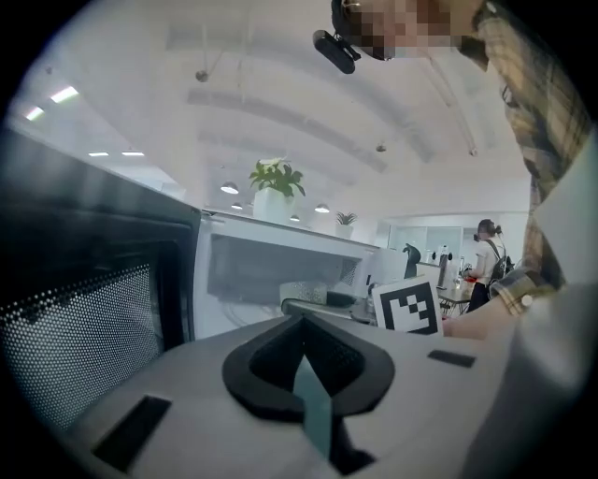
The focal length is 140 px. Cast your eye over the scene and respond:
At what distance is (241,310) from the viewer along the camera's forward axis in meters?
0.299

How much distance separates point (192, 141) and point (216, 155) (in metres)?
0.908

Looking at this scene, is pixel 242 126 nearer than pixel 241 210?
Yes

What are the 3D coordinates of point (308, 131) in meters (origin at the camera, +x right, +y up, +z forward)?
(0.180, 2.631, 2.890)

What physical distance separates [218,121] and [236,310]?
422.6 cm

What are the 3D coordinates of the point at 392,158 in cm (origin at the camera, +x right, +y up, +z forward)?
(239.6, 215.8, 300.7)

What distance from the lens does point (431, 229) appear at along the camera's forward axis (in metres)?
3.584

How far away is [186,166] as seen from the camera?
3136mm

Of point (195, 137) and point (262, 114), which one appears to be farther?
point (195, 137)

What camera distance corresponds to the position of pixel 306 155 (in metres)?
3.736

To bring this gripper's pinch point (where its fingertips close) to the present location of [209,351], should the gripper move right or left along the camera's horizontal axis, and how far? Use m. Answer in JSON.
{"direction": "left", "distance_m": 0.051}

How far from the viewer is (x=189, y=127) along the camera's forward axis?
94.32 inches

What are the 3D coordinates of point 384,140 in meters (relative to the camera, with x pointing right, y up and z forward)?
(1.918, 2.313, 2.576)

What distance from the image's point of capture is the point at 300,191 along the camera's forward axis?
0.890 ft

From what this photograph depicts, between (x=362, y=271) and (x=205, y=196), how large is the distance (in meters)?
6.211

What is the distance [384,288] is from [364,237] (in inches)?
199.62

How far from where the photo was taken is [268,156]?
3901 millimetres

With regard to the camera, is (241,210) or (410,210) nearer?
(410,210)

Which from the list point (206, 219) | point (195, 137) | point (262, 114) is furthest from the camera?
point (195, 137)

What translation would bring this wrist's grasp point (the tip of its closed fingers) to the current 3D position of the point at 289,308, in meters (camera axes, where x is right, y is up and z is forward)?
(-0.025, -0.039, 0.073)

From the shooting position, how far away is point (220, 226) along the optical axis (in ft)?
0.587

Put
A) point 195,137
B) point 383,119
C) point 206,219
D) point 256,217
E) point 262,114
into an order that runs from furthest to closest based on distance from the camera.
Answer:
point 195,137
point 262,114
point 383,119
point 256,217
point 206,219

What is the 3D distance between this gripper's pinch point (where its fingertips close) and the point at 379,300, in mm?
71

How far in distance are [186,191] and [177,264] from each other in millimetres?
5305

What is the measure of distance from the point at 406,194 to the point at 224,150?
5356mm

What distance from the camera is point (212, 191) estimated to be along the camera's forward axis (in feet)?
15.796

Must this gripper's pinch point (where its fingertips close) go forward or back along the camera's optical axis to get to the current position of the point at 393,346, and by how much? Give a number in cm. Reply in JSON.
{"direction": "back", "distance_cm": 6.1}
